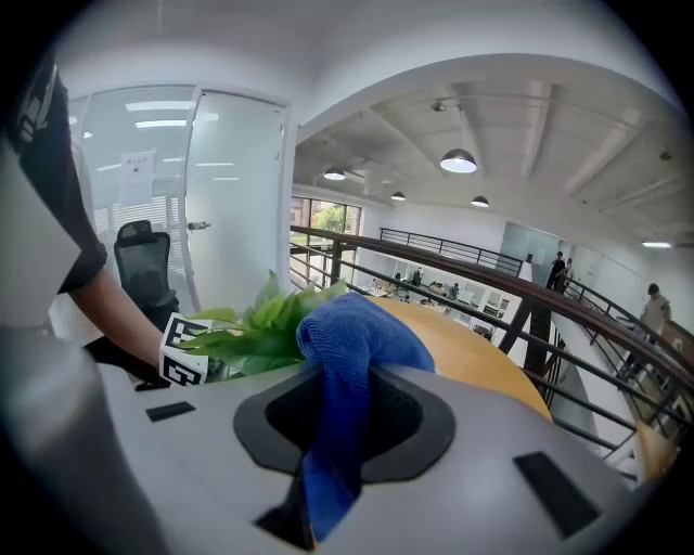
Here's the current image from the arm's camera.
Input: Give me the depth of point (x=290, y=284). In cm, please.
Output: Around 200 cm
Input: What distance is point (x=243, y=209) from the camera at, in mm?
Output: Around 1415 mm
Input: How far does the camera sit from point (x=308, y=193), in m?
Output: Around 4.79 m
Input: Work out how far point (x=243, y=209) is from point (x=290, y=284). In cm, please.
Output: Around 102 cm
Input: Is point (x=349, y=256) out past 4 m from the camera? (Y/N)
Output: Y
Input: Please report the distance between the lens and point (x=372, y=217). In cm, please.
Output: Around 713 cm
